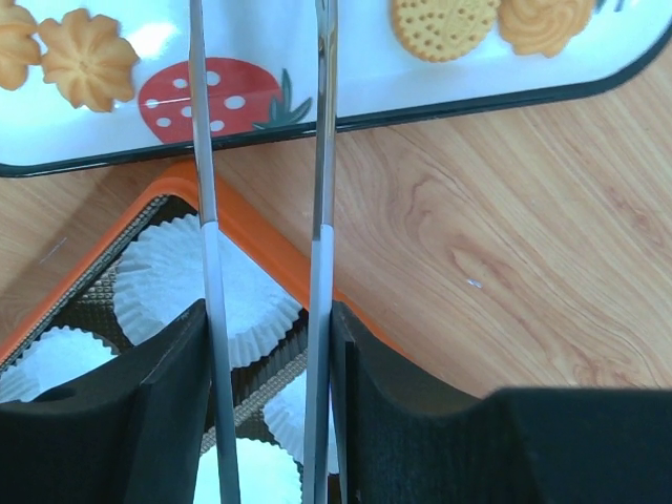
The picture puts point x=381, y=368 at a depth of 8.9cm.
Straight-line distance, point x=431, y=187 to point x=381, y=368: 17.3cm.
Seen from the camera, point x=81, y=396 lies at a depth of 6.6cm.
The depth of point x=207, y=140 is 14.7cm.
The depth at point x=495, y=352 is 29.4cm.
